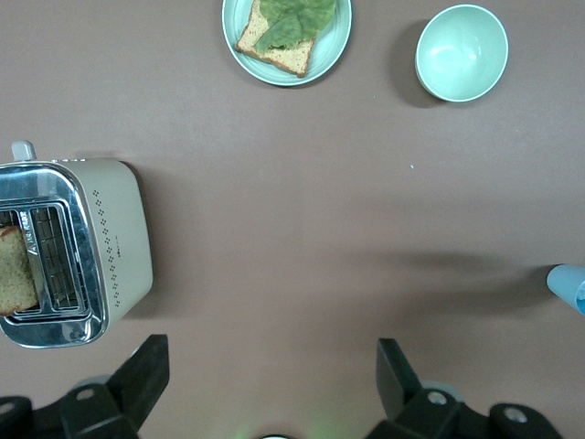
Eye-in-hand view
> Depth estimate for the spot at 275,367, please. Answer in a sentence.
I'd estimate 678mm.
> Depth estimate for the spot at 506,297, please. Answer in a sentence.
I'd estimate 647mm.
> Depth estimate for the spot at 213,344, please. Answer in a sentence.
I'd estimate 670mm.
